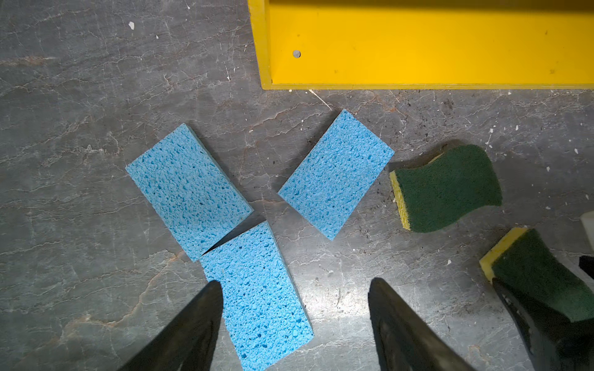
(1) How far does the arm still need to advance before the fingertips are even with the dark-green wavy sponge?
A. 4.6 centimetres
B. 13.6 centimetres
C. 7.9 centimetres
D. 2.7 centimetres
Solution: B
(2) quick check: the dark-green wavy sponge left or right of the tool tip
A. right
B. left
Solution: A
